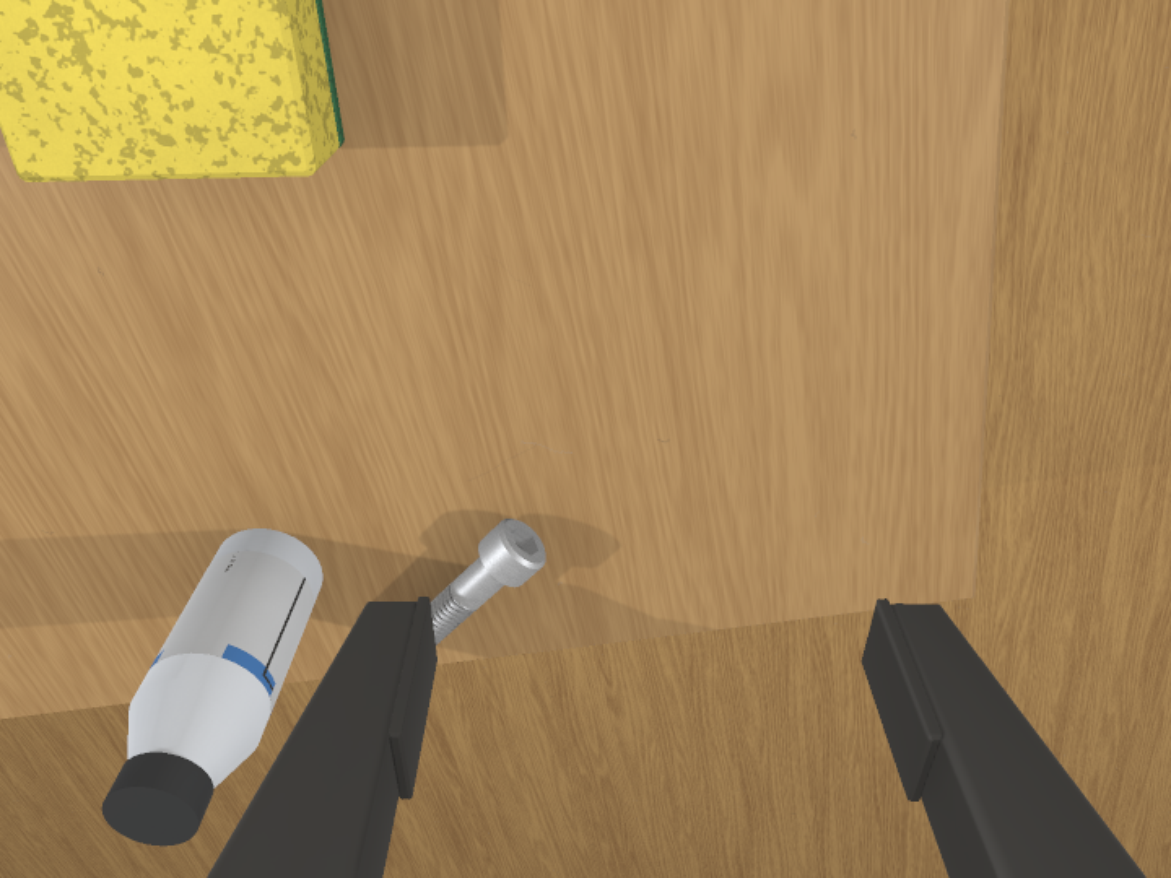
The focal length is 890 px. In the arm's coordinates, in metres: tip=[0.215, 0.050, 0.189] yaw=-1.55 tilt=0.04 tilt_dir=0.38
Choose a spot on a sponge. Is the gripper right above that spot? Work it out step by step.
Sponge: at (166, 88)
Going straight down, the gripper lands at: (622, 212)
Gap right in the picture ≈ -0.127 m
Gap up in the picture ≈ 0.045 m
Picture right, in the arm's axes = (cos(yaw), sin(yaw)) = (cos(-1.55), sin(-1.55)) = (0.021, -1.000)
Picture up, in the arm's axes = (-sin(yaw), cos(yaw)) = (1.000, 0.021)
Move = gap right · picture right + gap up · picture up = -0.127 · (0.021, -1.000) + 0.045 · (1.000, 0.021) = (0.042, 0.128) m
Goal = tip + move = (0.215, 0.050) + (0.042, 0.128) = (0.257, 0.178) m
Distance to move = √(0.042² + 0.128²) = 0.135 m
Lined up (within 0.02 m)? 0.135 ≥ 0.02, so no
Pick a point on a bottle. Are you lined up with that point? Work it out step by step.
Bottle: at (213, 685)
Going straight down, the gripper lands at: (622, 212)
Gap right in the picture ≈ -0.137 m
Gap up in the picture ≈ -0.139 m
Picture right, in the arm's axes = (cos(yaw), sin(yaw)) = (cos(-1.55), sin(-1.55)) = (0.021, -1.000)
Picture up, in the arm's axes = (-sin(yaw), cos(yaw)) = (1.000, 0.021)
Move = gap right · picture right + gap up · picture up = -0.137 · (0.021, -1.000) + (-0.139) · (1.000, 0.021) = (-0.142, 0.134) m
Goal = tip + move = (0.215, 0.050) + (-0.142, 0.134) = (0.073, 0.184) m
Distance to move = √((-0.142)² + 0.134²) = 0.195 m
Lined up (within 0.02 m)? 0.195 ≥ 0.02, so no
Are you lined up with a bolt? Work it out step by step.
Bolt: at (482, 578)
Going straight down, the gripper lands at: (622, 212)
Gap right in the picture ≈ -0.053 m
Gap up in the picture ≈ -0.145 m
Picture right, in the arm's axes = (cos(yaw), sin(yaw)) = (cos(-1.55), sin(-1.55)) = (0.021, -1.000)
Picture up, in the arm's axes = (-sin(yaw), cos(yaw)) = (1.000, 0.021)
Move = gap right · picture right + gap up · picture up = -0.053 · (0.021, -1.000) + (-0.145) · (1.000, 0.021) = (-0.146, 0.050) m
Goal = tip + move = (0.215, 0.050) + (-0.146, 0.050) = (0.069, 0.100) m
Distance to move = √((-0.146)² + 0.050²) = 0.154 m
Lined up (within 0.02 m)? 0.154 ≥ 0.02, so no
